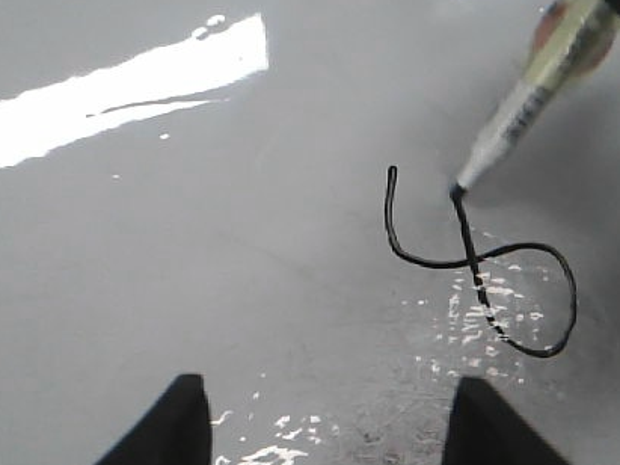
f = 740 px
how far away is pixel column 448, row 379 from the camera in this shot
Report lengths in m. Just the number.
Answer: 0.272
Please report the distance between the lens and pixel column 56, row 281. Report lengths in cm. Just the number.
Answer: 23.5
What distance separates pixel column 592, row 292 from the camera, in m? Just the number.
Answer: 0.311
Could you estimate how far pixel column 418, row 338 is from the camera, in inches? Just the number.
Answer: 10.8
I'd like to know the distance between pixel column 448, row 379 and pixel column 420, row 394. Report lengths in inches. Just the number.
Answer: 0.5
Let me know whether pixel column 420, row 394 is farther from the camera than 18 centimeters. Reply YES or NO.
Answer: YES
